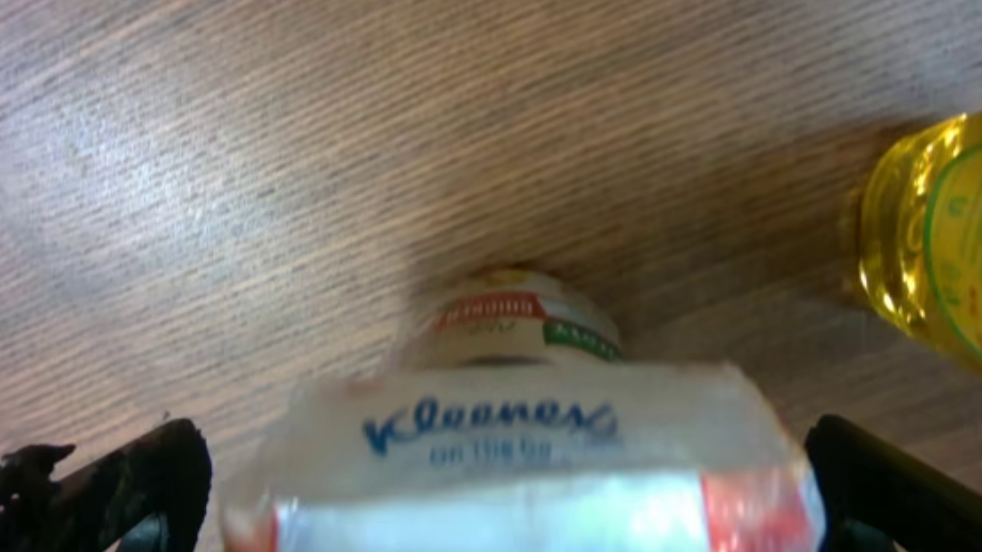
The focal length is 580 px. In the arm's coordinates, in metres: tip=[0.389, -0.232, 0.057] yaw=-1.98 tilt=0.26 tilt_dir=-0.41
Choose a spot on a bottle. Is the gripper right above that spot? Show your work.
Bottle: pixel (968, 200)
Going straight down, the gripper lands at: (508, 319)
Gap right in the image ≈ 0.094 m
Gap up in the image ≈ 0.039 m
Image right, in the arm's axes = (cos(yaw), sin(yaw)) = (cos(-1.98), sin(-1.98)) = (-0.398, -0.917)
Image up, in the arm's axes = (-sin(yaw), cos(yaw)) = (0.917, -0.398)
Move = gap right × image right + gap up × image up = 0.094 × (-0.398, -0.917) + 0.039 × (0.917, -0.398) = (-0.002, -0.102) m
Target = tip + move = (0.389, -0.232) + (-0.002, -0.102) = (0.387, -0.334) m
Distance to move = √((-0.002)² + (-0.102)²) = 0.102 m
Lined up (within 0.02 m)? 0.102 ≥ 0.02, so no
